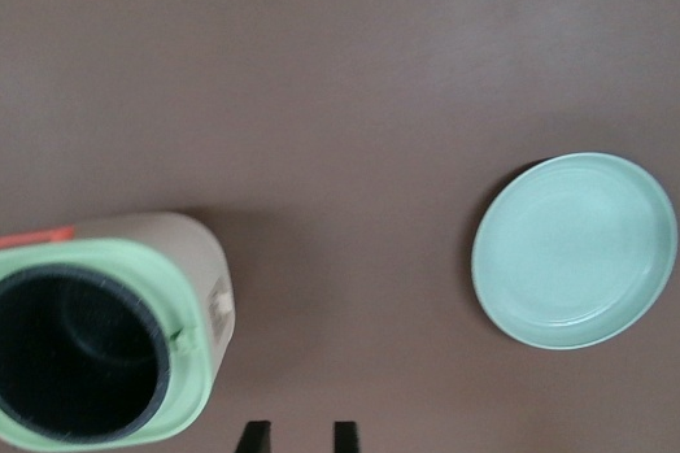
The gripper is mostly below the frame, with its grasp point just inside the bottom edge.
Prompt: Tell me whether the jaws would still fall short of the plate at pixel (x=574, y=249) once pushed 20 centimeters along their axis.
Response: Yes

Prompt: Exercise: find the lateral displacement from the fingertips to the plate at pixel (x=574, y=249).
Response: Looks like 248 millimeters to the right.

